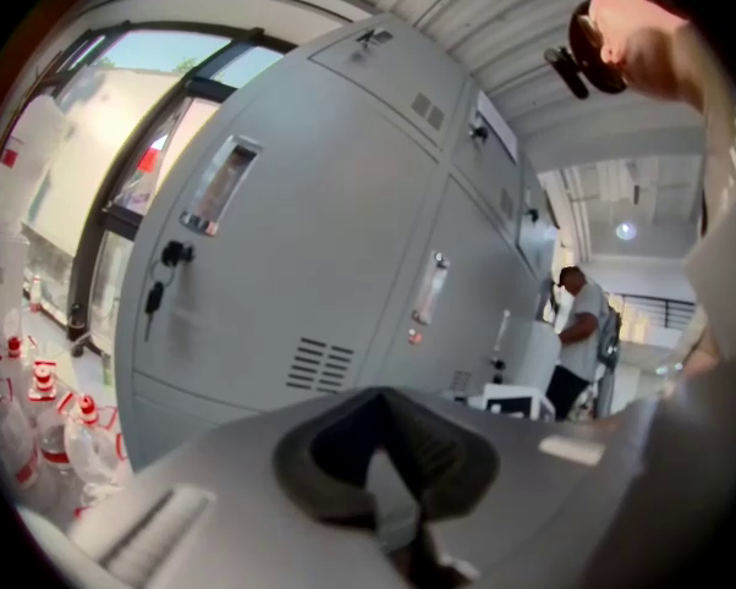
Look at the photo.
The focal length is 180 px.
How far does the camera sit from point (226, 208)? Roughly is fine. Answer in a sentence.

Point (226, 208) is at a depth of 15 cm.

If you stretched a string from point (213, 253) straight to point (366, 172), how long would it be? Roughly is fine. Answer in a sentence.

Measured point to point, point (213, 253) and point (366, 172) are 19 cm apart.

Quick one: depth of point (213, 253)? Roughly is fine. Answer in a sentence.

The depth of point (213, 253) is 15 cm.

Report the depth value at point (503, 159). Roughly is fine. Answer in a sentence.

Point (503, 159) sits 36 cm from the camera.

Give the depth of point (438, 247) relative to the camera. Roughly is fine. Answer in a sentence.

The distance from the camera to point (438, 247) is 27 cm.

For my depth test, please say which of point (399, 269) and point (301, 194) is the farther object. Answer in a sentence.

Depth comparison of point (399, 269) and point (301, 194): the farther is point (399, 269).

So how far is point (301, 194) from point (438, 247)? Roughly is fine. Answer in a sentence.

Point (301, 194) and point (438, 247) sit about 20 cm from each other.

